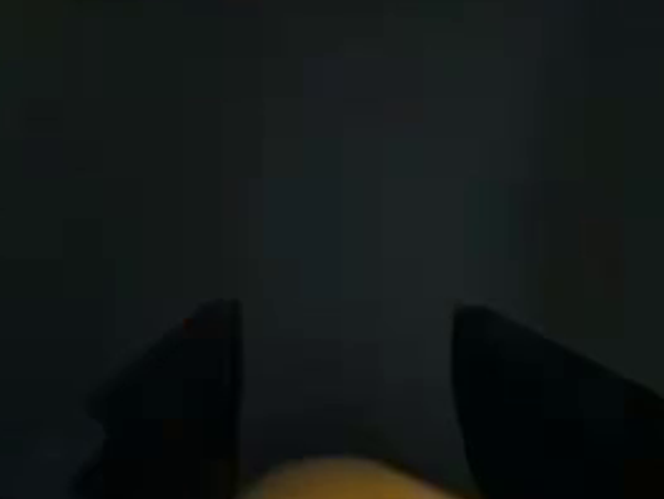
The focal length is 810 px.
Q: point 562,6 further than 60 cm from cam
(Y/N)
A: N.
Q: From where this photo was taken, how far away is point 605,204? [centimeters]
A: Roughly 26.2 cm.
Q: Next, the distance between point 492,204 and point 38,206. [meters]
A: Roughly 0.148 m.
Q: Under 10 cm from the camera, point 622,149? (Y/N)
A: N.
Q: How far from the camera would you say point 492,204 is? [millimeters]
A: Roughly 262 mm.
